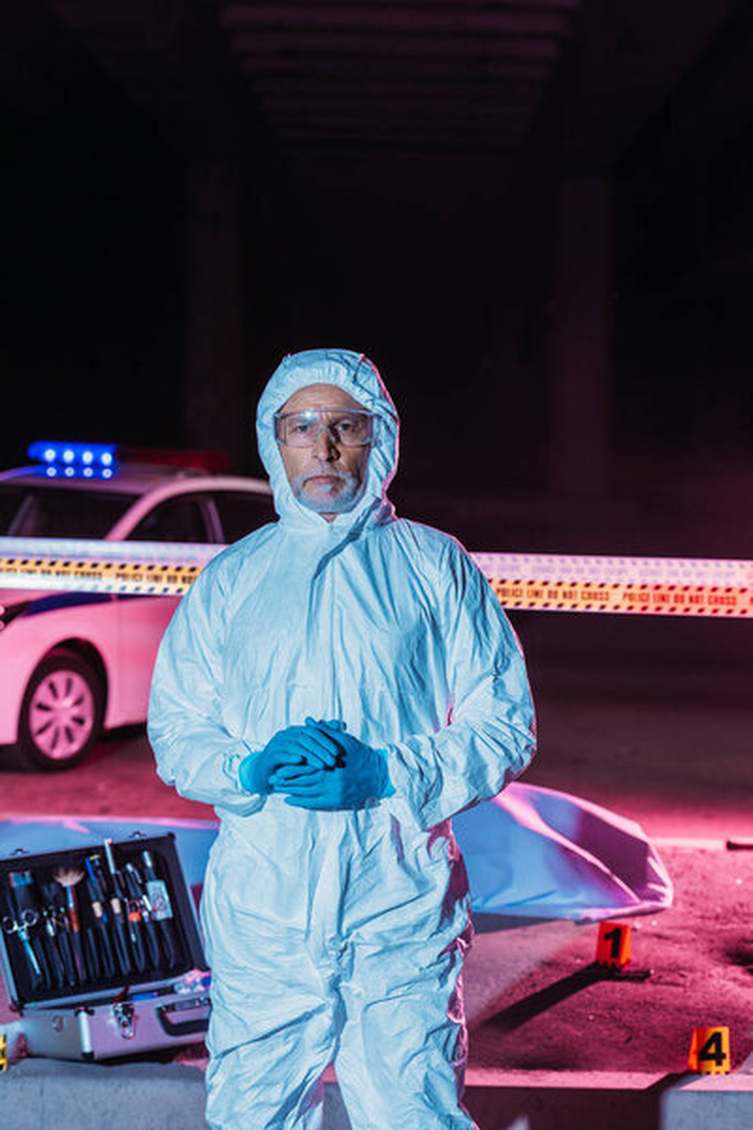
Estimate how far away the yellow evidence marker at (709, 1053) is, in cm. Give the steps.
Edge pixels: (708, 1025), (708, 1075)
Physical size parallel to the image plane: about 13.4 cm
Size in pixels = 1075 - 1025 = 50 px
Focal length: about 1370 px
Distance from the camera = focal length * physical size / size in pixels = 1370 * 13.4 / 50 = 367.2 cm
